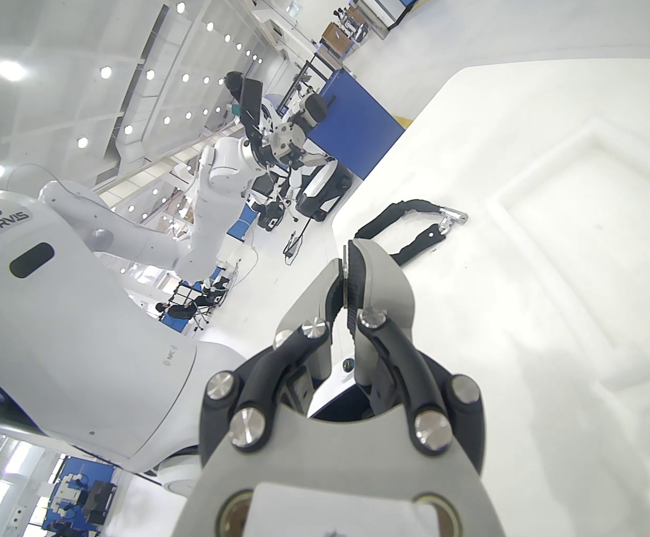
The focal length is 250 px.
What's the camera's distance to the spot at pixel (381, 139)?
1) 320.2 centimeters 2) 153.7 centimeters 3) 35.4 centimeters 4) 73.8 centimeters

2)

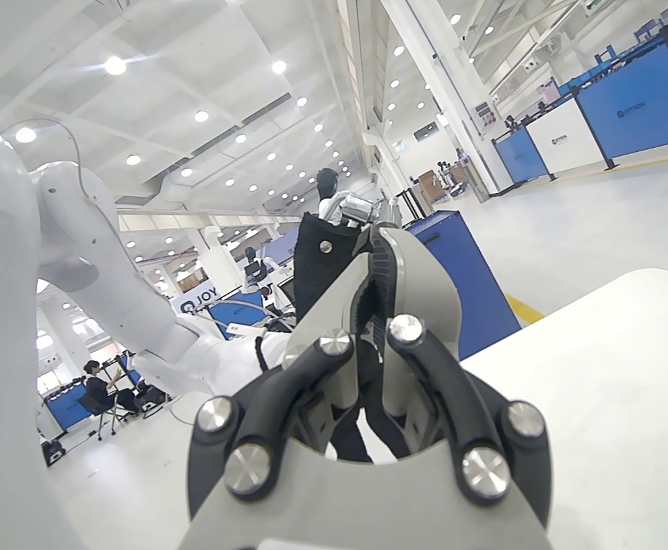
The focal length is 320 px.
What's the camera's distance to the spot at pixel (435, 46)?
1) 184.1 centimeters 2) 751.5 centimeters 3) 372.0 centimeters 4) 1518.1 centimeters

3)

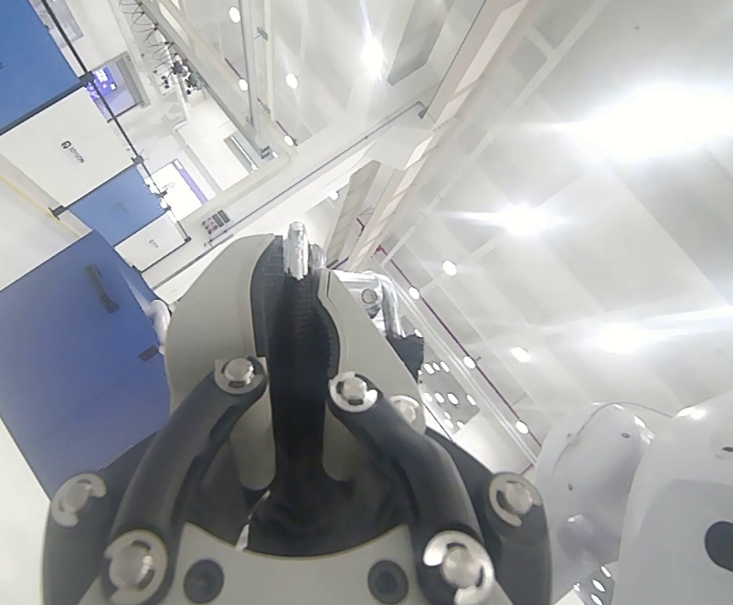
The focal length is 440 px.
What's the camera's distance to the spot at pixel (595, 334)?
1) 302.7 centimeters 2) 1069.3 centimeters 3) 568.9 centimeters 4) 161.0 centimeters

3)

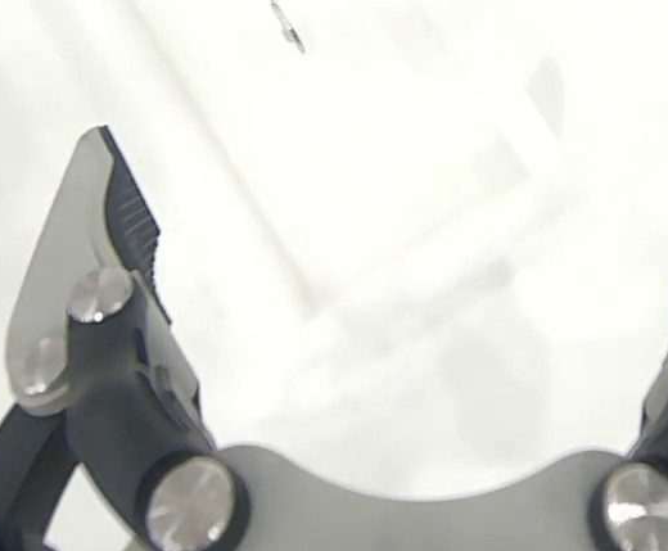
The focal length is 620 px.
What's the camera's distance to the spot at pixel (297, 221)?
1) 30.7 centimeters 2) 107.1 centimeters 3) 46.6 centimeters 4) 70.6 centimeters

1)

